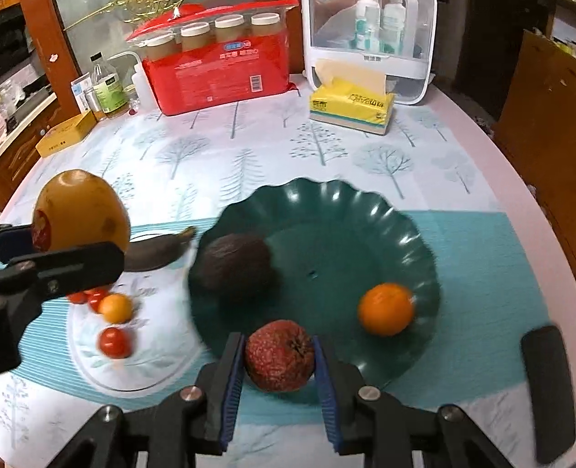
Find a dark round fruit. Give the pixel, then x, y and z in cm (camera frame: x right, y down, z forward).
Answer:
(234, 266), at (-4.5, 2.7, 23.0)

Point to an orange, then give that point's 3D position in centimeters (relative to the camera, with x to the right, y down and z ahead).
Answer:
(387,308), at (8.1, 5.8, 20.9)

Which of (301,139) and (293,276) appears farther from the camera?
(301,139)

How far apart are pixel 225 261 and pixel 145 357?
0.424 feet

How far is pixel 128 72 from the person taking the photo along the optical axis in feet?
1.788

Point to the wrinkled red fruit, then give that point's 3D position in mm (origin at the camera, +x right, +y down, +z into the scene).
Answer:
(280,355), at (-3, 45, 98)

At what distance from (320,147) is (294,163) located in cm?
5.7

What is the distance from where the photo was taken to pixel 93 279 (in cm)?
8.8

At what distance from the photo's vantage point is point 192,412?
0.203ft

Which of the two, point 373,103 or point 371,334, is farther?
point 373,103

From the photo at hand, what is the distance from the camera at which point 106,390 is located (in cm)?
20.3

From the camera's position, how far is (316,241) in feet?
0.966

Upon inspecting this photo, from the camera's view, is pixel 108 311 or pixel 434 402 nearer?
pixel 434 402

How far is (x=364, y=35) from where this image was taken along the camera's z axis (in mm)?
428

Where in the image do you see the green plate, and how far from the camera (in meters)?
(350,226), 0.303 meters

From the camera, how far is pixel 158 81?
0.456 meters

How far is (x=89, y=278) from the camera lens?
0.282 ft

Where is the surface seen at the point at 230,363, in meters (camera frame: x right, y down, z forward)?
(-0.020, 0.043, 0.086)

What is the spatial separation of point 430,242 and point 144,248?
32.2cm

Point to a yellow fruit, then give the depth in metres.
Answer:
(116, 308), 0.236 metres

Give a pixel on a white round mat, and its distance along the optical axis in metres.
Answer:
[150,350], 0.231 metres

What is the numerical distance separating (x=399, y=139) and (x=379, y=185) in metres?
0.137

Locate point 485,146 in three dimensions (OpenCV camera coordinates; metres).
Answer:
(0.385, -0.184, 0.430)
